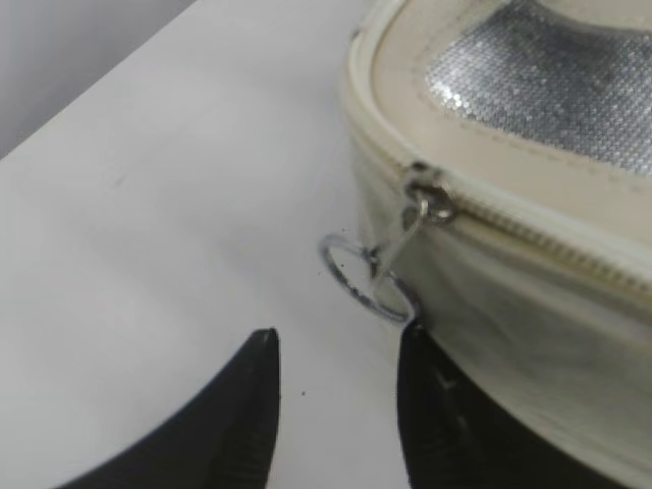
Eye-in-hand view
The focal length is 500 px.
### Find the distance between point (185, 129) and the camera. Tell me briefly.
The distance from the camera to point (185, 129) is 0.258 metres.

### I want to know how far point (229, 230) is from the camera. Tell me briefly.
In camera coordinates, point (229, 230) has a depth of 0.225 metres.

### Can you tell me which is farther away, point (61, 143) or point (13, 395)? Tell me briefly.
Seen from the camera, of point (61, 143) and point (13, 395) the further one is point (61, 143).

